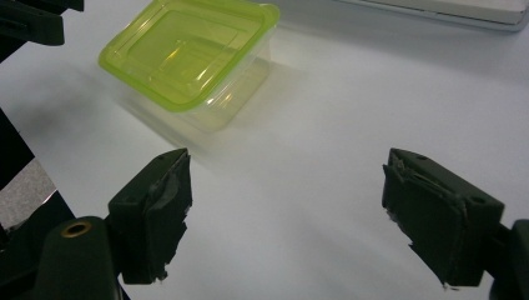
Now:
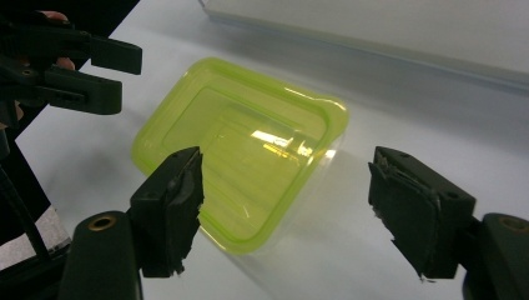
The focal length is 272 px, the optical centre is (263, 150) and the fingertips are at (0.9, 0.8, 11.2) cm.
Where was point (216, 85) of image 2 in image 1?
[181, 9]
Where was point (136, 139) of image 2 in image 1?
[105, 49]
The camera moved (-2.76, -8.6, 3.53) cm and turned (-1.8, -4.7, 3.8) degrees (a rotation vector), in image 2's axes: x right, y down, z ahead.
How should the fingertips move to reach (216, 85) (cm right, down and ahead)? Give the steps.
Same point in image 1: (181, 9)
Lens distortion: small
With the camera's turn undone = (181, 9) rotated by (1.8, 4.7, -3.8) degrees = (194, 6)
Disparity in y = 6 - 85 = -79 px
Pixels from centre = 6 - 150 = -144 px
Depth = (focal length * move down - pixels from centre * move ahead) / disparity = (272 * (-8.6) - (-144) * 3.53) / (-79) = (-2339.2 - (-508.32)) / (-79) = -1830.88 / (-79) = 23.2 cm
Right of the camera = (x - centre x) * depth / focal length = (216 - 263) * 23.2 / 272 = -4.0 cm
Down from the camera = (y - centre y) * depth / focal length = (85 - 150) * 23.2 / 272 = -5.5 cm
Offset = (right, down, depth) - fingertips = (-4.0, -5.5, 23.2) - (0.9, 0.8, 11.2) = (-4.9, -6.3, 12.0) cm
Between the fingers? no
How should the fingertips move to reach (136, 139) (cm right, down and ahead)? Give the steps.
Same point in image 1: (105, 49)
Lens distortion: small
With the camera's turn undone = (105, 49) rotated by (1.8, 4.7, -3.8) degrees = (126, 54)
Disparity in y = 54 - 139 = -85 px
Pixels from centre = 54 - 150 = -96 px
Depth = (focal length * move down - pixels from centre * move ahead) / disparity = (272 * (-8.6) - (-96) * 3.53) / (-85) = (-2339.2 - (-338.88)) / (-85) = -2000.32 / (-85) = 23.5 cm
Right of the camera = (x - centre x) * depth / focal length = (136 - 263) * 23.5 / 272 = -11.0 cm
Down from the camera = (y - centre y) * depth / focal length = (139 - 150) * 23.5 / 272 = -1.0 cm
Offset = (right, down, depth) - fingertips = (-11.0, -1.0, 23.5) - (0.9, 0.8, 11.2) = (-11.9, -1.8, 12.3) cm
Between the fingers? no
